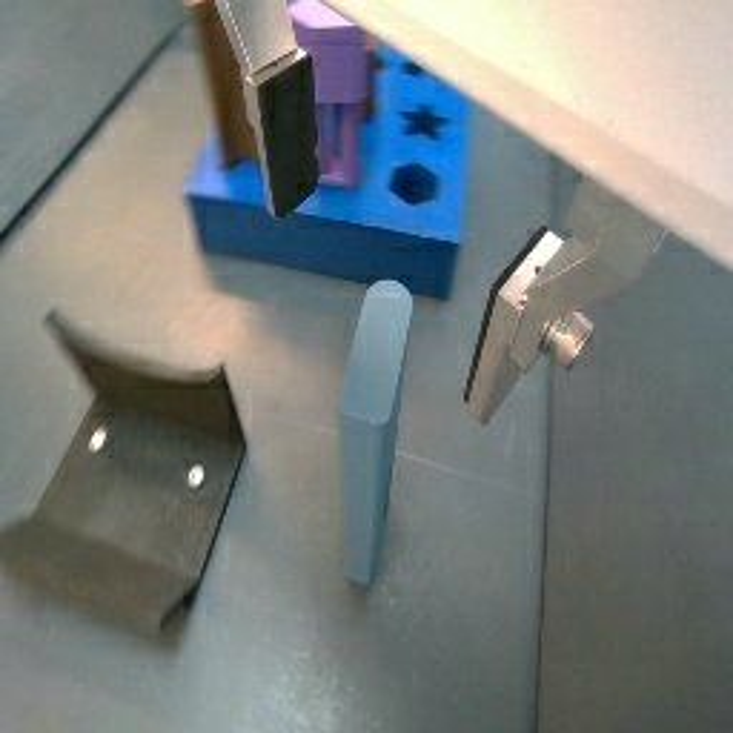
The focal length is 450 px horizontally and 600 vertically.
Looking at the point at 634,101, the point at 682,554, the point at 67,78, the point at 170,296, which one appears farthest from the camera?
the point at 67,78

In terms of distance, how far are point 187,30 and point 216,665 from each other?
23.09 inches

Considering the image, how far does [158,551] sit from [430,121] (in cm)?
35.1

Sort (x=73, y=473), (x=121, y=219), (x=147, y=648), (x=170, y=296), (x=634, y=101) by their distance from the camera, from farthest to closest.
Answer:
(x=121, y=219)
(x=170, y=296)
(x=73, y=473)
(x=147, y=648)
(x=634, y=101)

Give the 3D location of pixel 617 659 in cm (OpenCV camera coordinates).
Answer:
(13.2, 11.2, 22.5)

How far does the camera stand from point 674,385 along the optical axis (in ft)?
0.869

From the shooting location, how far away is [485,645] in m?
0.265

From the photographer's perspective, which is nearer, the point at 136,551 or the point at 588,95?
the point at 588,95

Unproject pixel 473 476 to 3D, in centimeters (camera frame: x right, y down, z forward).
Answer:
(8.1, 5.8, 31.3)

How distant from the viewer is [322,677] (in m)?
0.257

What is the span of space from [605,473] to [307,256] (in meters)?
0.256

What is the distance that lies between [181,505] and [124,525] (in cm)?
3.6

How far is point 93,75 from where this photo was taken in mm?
495

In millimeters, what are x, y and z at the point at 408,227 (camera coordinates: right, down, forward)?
(39, -81, 350)

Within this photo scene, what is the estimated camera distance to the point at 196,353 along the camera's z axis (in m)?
0.358

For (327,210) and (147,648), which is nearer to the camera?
(147,648)

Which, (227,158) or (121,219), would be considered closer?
(227,158)

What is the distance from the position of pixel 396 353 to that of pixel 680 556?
175 mm

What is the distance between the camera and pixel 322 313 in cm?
37.6

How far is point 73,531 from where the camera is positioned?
0.936 feet

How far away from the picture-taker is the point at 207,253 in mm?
407

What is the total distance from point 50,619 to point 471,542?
264 millimetres

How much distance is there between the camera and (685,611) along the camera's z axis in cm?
21.3
